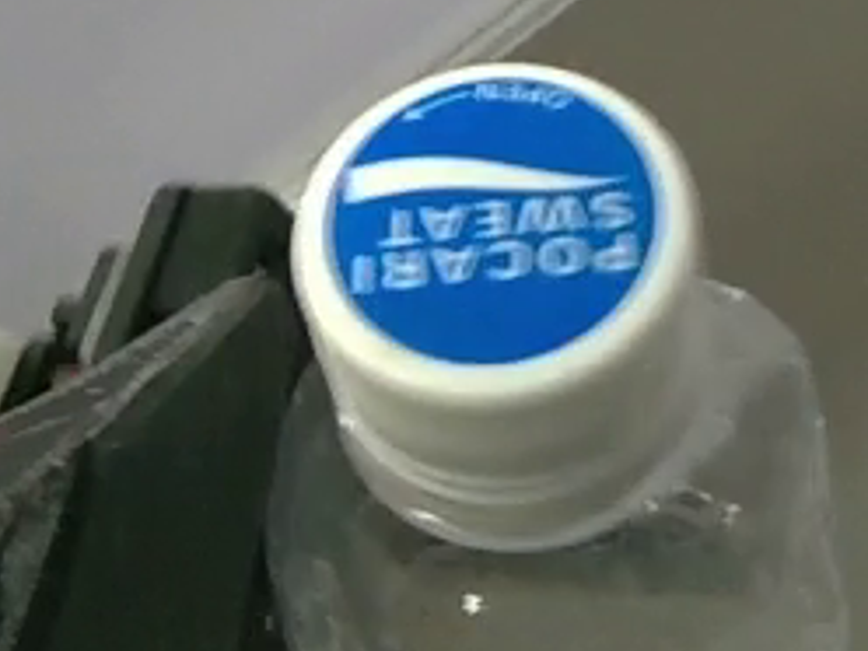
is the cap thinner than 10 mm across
No
